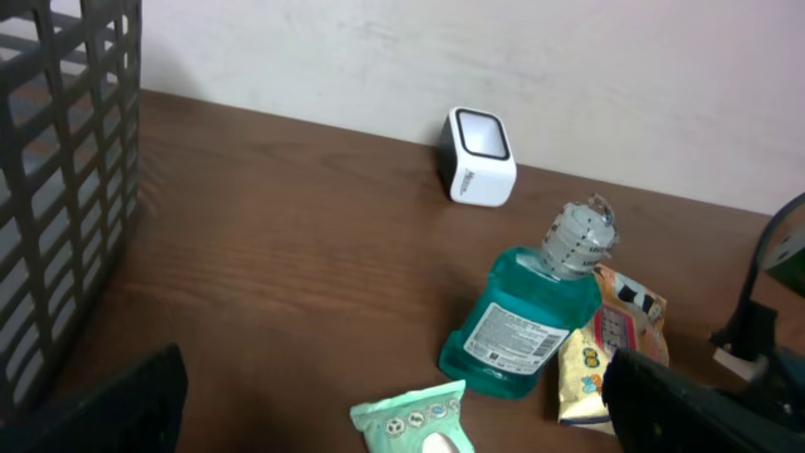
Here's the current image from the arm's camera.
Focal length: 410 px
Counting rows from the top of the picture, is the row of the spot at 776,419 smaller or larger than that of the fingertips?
larger

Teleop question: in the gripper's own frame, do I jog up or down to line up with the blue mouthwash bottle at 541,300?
down

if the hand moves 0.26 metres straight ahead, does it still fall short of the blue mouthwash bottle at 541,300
no

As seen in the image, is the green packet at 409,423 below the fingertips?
yes

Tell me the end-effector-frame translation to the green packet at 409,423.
right by 0.003 metres, down by 0.157 metres and forward by 0.109 metres

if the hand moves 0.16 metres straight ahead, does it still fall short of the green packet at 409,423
no

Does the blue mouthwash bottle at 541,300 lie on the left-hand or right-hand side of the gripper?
right

